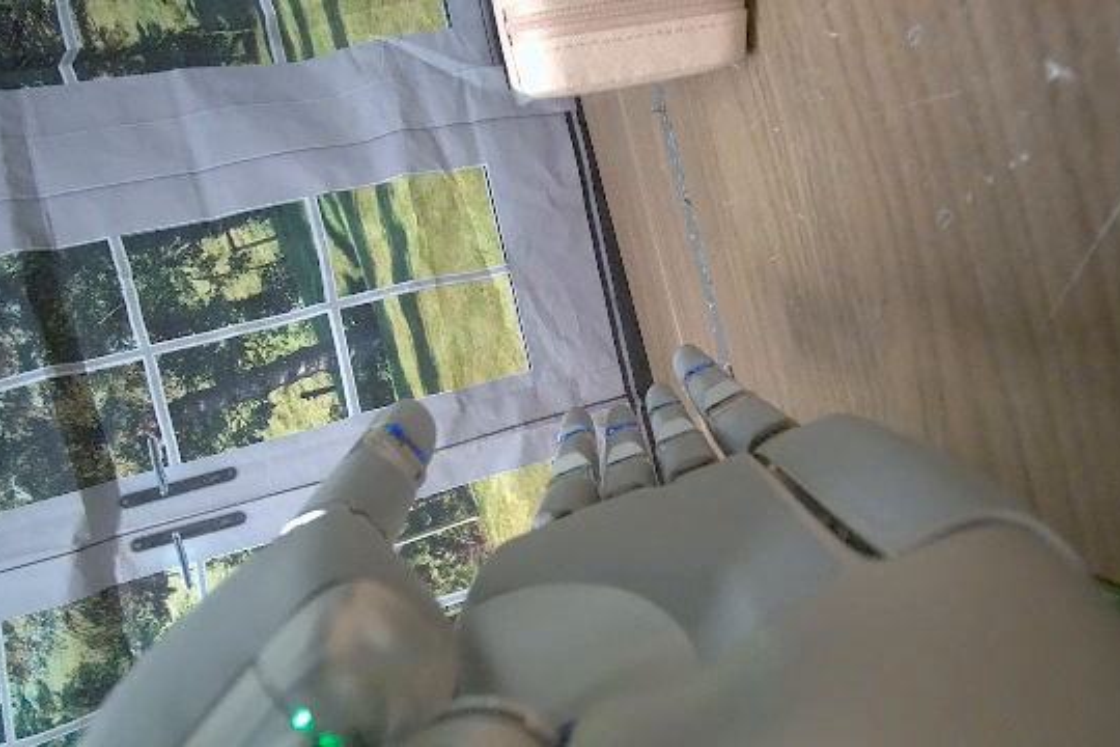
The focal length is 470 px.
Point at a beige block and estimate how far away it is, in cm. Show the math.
Pixel: (619, 44)
Opposite edges: (502, 48), (747, 48)
Apparent span = 747 - 502 = 245 px
Physical span: about 10.0 cm
Depth = focal length * physical span / apparent span = 470 * 10.0 / 245 = 19.2 cm
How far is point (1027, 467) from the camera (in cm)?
12.5
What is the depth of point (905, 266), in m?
0.15
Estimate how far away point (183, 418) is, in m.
0.50
